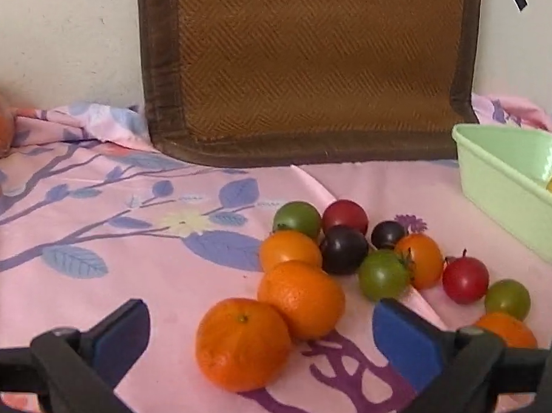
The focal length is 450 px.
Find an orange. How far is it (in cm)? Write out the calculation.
Location: (244, 344)
Opposite edges: (195, 345), (291, 345)
Span in pixels = 291 - 195 = 96 px
True span ≈ 3.9 cm
Distance = focal length × true span / span in pixels = 450 × 3.9 / 96 = 18.3 cm
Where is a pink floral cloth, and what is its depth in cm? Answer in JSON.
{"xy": [85, 220], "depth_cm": 27.6}
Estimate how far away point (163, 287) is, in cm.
23.0
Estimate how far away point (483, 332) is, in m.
0.101
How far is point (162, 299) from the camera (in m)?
0.223
